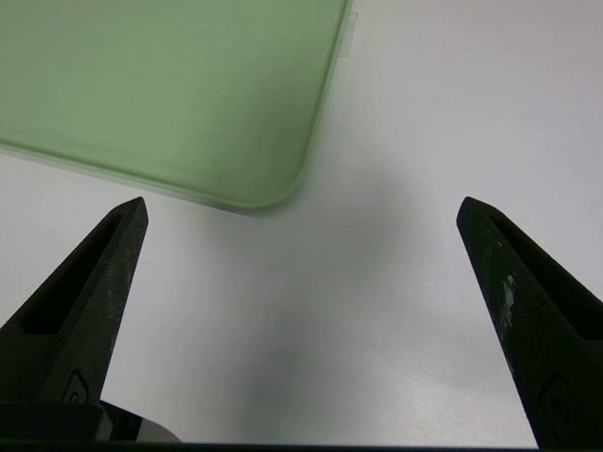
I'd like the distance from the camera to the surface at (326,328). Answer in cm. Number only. 23.8
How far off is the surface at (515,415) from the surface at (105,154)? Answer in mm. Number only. 293
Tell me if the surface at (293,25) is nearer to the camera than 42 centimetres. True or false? true
